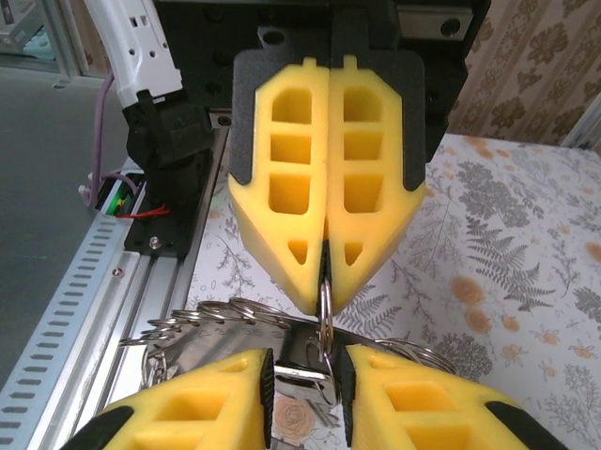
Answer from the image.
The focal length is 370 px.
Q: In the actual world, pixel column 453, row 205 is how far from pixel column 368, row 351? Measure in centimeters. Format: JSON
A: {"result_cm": 50.8}
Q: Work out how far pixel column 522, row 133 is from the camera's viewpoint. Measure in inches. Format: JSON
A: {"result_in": 30.9}
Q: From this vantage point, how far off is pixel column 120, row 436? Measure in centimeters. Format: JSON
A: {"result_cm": 5.6}
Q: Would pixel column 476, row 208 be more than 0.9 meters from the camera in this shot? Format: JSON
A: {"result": false}
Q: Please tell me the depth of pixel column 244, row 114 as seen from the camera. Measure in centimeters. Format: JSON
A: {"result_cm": 9.6}
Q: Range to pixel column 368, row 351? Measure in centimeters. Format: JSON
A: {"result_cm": 8.4}
